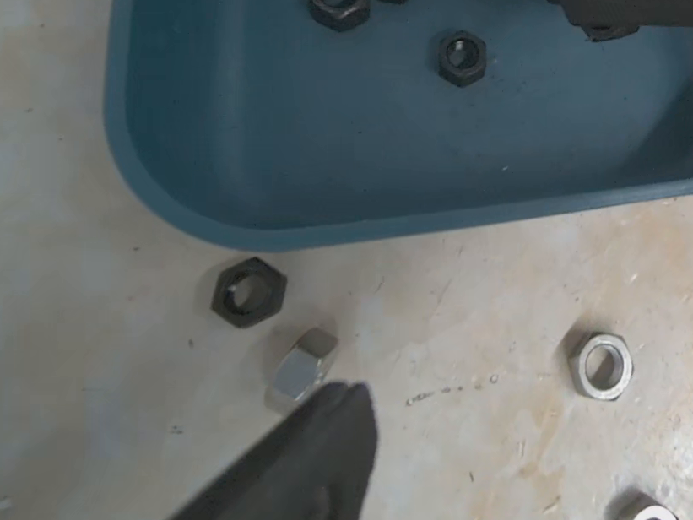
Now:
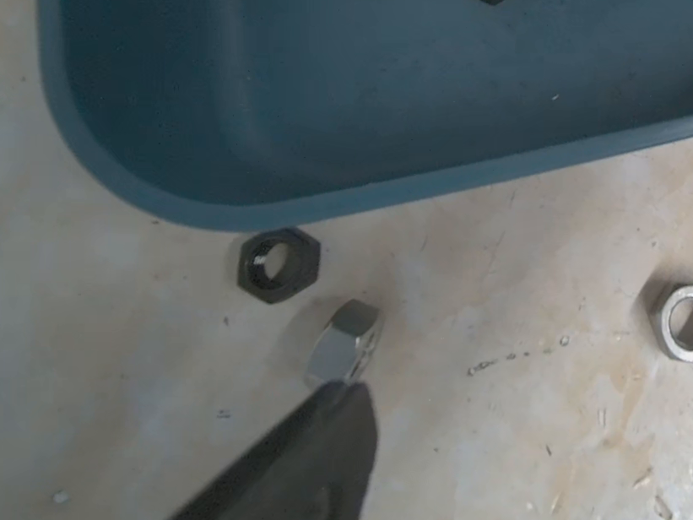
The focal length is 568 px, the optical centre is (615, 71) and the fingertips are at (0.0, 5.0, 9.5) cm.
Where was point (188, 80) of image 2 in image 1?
[194, 124]
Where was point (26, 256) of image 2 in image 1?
[7, 270]
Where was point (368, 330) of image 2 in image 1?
[326, 356]
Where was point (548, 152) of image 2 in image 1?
[499, 208]
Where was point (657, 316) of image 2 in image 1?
[575, 360]
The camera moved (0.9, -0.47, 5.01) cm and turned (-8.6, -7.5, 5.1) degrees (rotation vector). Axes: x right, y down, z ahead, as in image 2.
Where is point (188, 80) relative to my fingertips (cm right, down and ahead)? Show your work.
In image 1: (194, 124)
Lens distortion: small
With the camera's turn undone = (194, 124) rotated by (8.6, 7.5, -5.1) degrees = (304, 69)
Shift in x = 304 − 188 = 116 px
Pixels from centre = 304 − 615 = -311 px
Depth = (focal length × move right − pixels from centre × move ahead) / shift = (568 × 0.9 − (-311) × 5.01) / 116 = (511.2 − (-1558.11)) / 116 = 2069.31 / 116 = 17.8 cm
Right of the camera = (x − centre x) × depth / focal length = (188 − 615) × 17.8 / 568 = -13.4 cm
Down from the camera = (y − centre y) × depth / focal length = (80 − 71) × 17.8 / 568 = 0.3 cm
From the fingertips = (right, down, depth) − fingertips = (-13.4, 0.3, 17.8) − (0.0, 5.0, 9.5) = (-13.4, -4.7, 8.3) cm
Between the fingers? no
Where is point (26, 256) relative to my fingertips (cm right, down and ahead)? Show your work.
In image 1: (7, 270)
Lens distortion: small
With the camera's turn undone = (7, 270) rotated by (8.6, 7.5, -5.1) degrees = (181, 203)
Shift in x = 181 − 26 = 155 px
Pixels from centre = 181 − 615 = -434 px
Depth = (focal length × move right − pixels from centre × move ahead) / shift = (568 × 0.9 − (-434) × 5.01) / 155 = (511.2 − (-2174.34)) / 155 = 2685.54 / 155 = 17.3 cm
Right of the camera ≈ -18.0 cm
Down from the camera ≈ 5.2 cm
From the fingertips = (right, down, depth) − fingertips = (-18.0, 5.2, 17.3) − (0.0, 5.0, 9.5) = (-18.0, 0.2, 7.8) cm
Between the fingers? no
